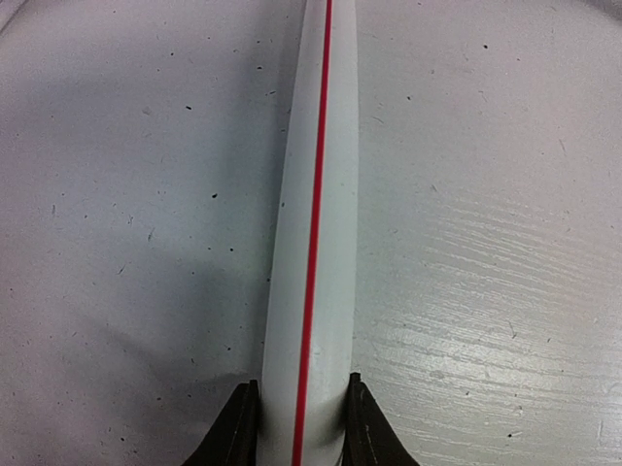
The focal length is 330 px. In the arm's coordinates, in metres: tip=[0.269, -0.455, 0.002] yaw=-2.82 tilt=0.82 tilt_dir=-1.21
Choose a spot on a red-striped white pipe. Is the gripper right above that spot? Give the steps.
Red-striped white pipe: at (307, 356)
Spot straight below the gripper: (303, 394)
Gap right in the picture ~ 0.002 m
Gap up in the picture ~ 0.012 m
Picture right, in the arm's axes = (cos(yaw), sin(yaw)) = (cos(-2.82), sin(-2.82)) = (-0.949, -0.316)
Picture up, in the arm's axes = (-sin(yaw), cos(yaw)) = (0.316, -0.949)
Move = gap right * picture right + gap up * picture up = 0.002 * (-0.949, -0.316) + 0.012 * (0.316, -0.949) = (0.002, -0.012) m
Target = tip + move = (0.269, -0.455) + (0.002, -0.012) = (0.271, -0.467) m
Distance to move = sqrt(0.002**2 + (-0.012)**2) = 0.012 m
Lined up (within 0.02 m)? 0.012 < 0.02, so yes
